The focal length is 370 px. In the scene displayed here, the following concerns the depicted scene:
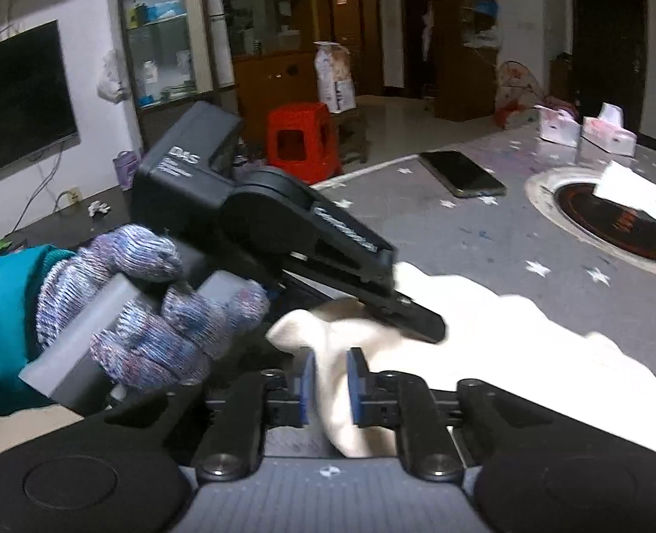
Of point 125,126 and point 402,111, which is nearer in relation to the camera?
point 125,126

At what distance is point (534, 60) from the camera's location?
122.89 inches

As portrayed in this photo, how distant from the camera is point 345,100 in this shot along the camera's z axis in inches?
85.56

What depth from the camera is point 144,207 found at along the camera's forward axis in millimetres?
176

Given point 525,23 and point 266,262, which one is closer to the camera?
point 266,262

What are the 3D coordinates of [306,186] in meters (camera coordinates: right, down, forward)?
(-0.010, -0.036, 0.166)

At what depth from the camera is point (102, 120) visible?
1.511 meters

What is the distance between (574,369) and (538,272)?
128 mm

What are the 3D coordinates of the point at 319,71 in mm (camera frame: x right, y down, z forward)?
(-56, -1203, 2065)

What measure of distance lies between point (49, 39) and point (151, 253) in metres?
1.945

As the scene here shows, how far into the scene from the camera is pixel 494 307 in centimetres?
24.6

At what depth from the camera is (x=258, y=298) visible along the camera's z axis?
0.586 feet

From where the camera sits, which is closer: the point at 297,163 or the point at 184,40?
the point at 184,40

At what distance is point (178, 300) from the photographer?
0.155 m

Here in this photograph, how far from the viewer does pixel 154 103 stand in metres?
1.428

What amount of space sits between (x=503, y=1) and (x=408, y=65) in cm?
154.5

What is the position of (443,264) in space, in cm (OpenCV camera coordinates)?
(10.4, -0.2, 32.4)

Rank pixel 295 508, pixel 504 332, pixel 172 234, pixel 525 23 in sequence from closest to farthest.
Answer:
pixel 295 508
pixel 172 234
pixel 504 332
pixel 525 23

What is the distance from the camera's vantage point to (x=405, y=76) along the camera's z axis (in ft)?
14.113

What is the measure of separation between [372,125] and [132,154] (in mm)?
2463

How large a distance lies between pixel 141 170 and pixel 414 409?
158 millimetres

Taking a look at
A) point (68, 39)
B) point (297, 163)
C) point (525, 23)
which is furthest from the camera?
point (525, 23)

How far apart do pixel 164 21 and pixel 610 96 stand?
4.599m
